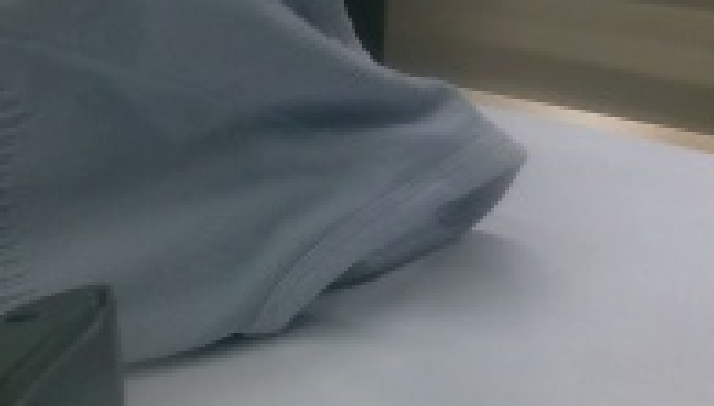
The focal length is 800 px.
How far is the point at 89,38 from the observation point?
9.62 inches

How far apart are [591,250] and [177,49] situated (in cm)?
18.9

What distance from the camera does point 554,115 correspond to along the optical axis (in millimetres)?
576

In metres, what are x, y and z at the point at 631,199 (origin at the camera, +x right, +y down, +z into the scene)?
(0.137, -0.002, 0.388)

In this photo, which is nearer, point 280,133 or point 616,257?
point 280,133

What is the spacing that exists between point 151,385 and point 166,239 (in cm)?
4.7

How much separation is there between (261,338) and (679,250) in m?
0.184

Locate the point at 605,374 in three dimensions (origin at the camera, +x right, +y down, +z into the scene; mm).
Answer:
(82, 57, 254)

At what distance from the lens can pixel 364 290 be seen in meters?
0.310

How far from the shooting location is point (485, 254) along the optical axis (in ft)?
1.101

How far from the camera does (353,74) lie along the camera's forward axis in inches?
11.07

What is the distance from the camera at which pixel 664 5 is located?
1468 mm

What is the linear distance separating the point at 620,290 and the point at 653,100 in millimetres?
1342

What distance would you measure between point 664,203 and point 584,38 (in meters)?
1.289

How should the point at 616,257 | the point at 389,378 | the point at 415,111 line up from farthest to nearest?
the point at 616,257 → the point at 415,111 → the point at 389,378

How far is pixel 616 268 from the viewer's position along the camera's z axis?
0.321m

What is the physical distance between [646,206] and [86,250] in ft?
0.849

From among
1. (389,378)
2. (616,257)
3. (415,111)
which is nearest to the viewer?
(389,378)

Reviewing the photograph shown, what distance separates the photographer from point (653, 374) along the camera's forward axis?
25.3 centimetres

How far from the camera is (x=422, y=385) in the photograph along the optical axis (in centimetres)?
25.1

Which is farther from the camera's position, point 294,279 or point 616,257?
point 616,257

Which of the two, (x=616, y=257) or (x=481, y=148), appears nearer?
(x=481, y=148)

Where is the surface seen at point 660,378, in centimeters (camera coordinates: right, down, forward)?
(10.0, 5.8, 25.1)
